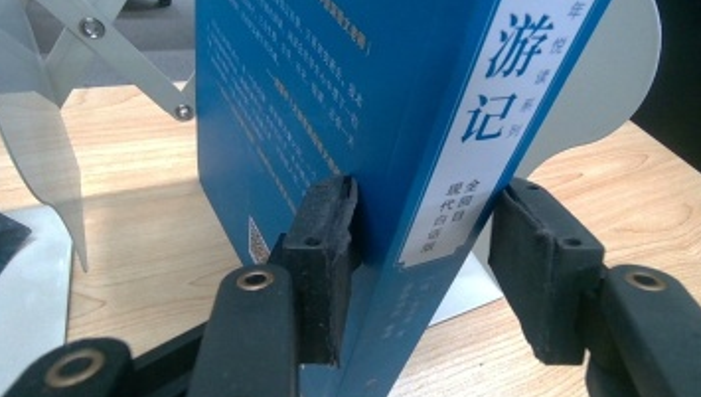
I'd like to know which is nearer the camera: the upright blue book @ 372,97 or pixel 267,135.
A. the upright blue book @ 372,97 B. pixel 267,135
A. the upright blue book @ 372,97
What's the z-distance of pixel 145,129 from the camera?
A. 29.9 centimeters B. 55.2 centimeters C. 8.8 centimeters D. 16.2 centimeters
A. 29.9 centimeters
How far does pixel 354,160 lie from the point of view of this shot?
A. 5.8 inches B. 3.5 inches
B. 3.5 inches
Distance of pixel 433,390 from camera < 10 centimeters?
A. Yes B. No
B. No
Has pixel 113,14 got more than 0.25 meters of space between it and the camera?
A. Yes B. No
B. No
